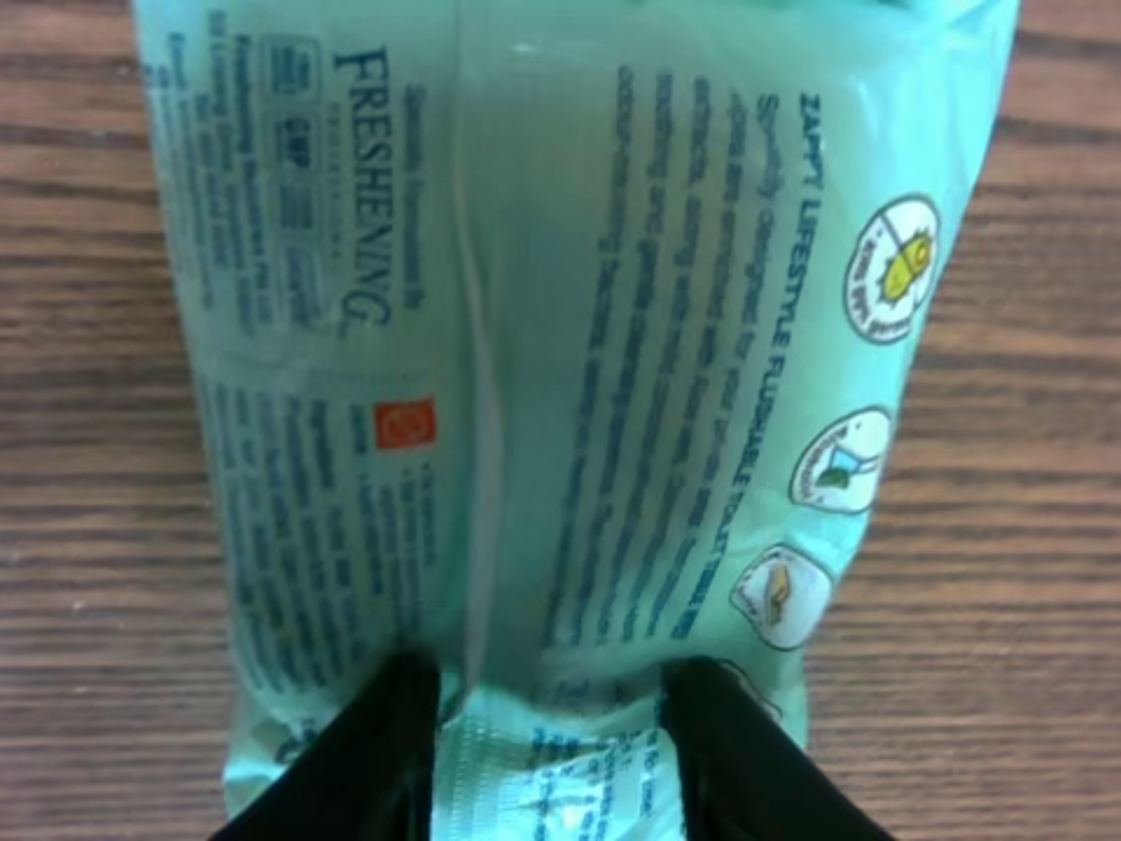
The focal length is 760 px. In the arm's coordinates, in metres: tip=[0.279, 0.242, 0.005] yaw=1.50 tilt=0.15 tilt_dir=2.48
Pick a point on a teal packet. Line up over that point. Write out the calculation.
Teal packet: at (561, 223)
Where the gripper would land: (571, 695)
Error right in the image ≈ -0.001 m
Error up in the image ≈ 0.058 m
Image right, in the arm's axes = (cos(yaw), sin(yaw)) = (cos(1.50), sin(1.50)) = (0.071, 0.997)
Image up, in the arm's axes = (-sin(yaw), cos(yaw)) = (-0.997, 0.071)
Move = error right × image right + error up × image up = -0.001 × (0.071, 0.997) + 0.058 × (-0.997, 0.071) = (-0.058, 0.003) m
Goal = tip + move = (0.279, 0.242) + (-0.058, 0.003) = (0.221, 0.245) m
Length of the move = √((-0.058)² + 0.003²) = 0.058 m
Lined up to begin with (within 0.02 m)? 0.058 ≥ 0.02, so no
